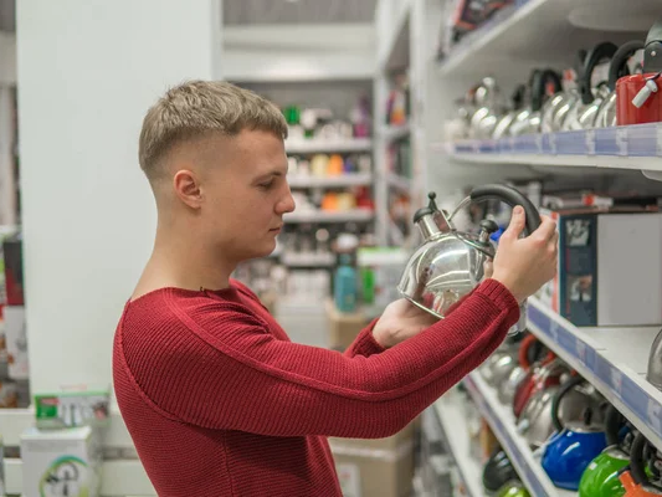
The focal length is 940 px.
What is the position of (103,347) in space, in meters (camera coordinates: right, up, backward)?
(-0.65, -0.28, -2.69)

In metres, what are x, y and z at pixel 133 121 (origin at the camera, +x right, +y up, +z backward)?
(-0.55, 0.35, -2.61)

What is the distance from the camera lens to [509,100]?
3.59 metres

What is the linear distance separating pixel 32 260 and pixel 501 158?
134 cm

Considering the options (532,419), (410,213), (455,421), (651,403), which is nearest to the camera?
(651,403)

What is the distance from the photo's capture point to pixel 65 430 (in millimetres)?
2470

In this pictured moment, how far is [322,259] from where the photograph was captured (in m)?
9.45

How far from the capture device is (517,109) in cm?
298

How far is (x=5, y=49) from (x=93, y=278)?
68 cm

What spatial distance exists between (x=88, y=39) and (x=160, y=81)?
22 centimetres

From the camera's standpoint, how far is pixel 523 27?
8.67ft

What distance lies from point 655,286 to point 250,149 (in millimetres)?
983

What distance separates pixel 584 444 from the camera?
210cm

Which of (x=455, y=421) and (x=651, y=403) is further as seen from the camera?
(x=455, y=421)

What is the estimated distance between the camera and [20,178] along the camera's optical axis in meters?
2.60

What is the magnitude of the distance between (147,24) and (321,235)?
7033 millimetres

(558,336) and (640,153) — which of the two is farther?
(558,336)

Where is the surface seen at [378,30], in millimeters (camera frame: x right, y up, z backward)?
(433, 2002, -8654)

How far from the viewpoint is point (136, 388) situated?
147 cm

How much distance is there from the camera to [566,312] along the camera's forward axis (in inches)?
82.5

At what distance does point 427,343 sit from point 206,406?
34cm

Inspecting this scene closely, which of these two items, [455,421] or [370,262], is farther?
[370,262]

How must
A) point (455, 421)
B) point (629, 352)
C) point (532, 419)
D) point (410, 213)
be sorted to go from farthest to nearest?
1. point (410, 213)
2. point (455, 421)
3. point (532, 419)
4. point (629, 352)
